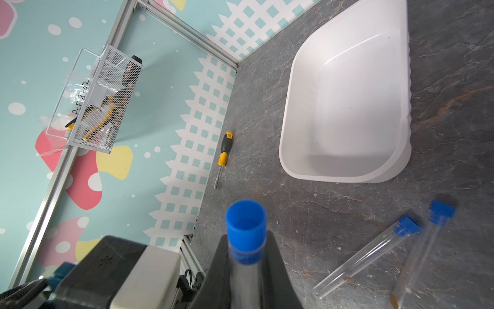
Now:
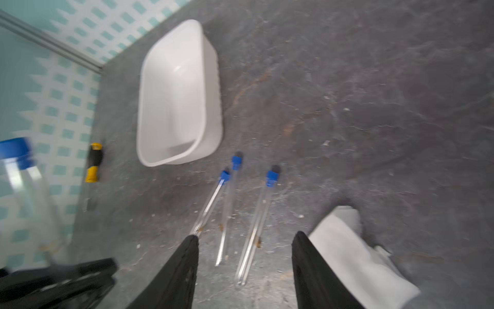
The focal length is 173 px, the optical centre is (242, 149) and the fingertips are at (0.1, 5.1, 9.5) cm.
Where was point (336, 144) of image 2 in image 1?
out of view
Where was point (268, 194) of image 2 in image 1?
out of view
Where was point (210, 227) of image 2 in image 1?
[364, 283]
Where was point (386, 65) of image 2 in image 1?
out of view
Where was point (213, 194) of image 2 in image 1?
[380, 243]
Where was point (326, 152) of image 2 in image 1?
out of view
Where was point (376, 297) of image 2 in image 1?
out of view
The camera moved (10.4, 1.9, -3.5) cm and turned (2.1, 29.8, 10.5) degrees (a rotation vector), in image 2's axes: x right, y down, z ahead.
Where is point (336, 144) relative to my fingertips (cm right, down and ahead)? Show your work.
Same point in image 1: out of view, so can't triangulate
Depth: about 22.4 cm
Right of the camera = (x - centre x) * depth / focal length = (336 - 242) * 22.4 / 173 = 12.2 cm
Down from the camera = (y - centre y) * depth / focal length = (144 - 149) * 22.4 / 173 = -0.6 cm
Offset = (right, down, depth) - fingertips = (12.2, -0.6, 22.4) - (0.1, 5.1, 9.5) = (12.1, -5.7, 12.9) cm
Between the fingers? no
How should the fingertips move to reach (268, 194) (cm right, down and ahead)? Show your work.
Same point in image 1: out of view, so can't triangulate
Depth: about 25.3 cm
Right of the camera: about 3.7 cm
Down from the camera: about 6.1 cm
Offset = (right, down, depth) - fingertips = (3.7, 6.1, 25.3) - (0.1, 5.1, 9.5) = (3.6, 1.0, 15.8) cm
Between the fingers? no
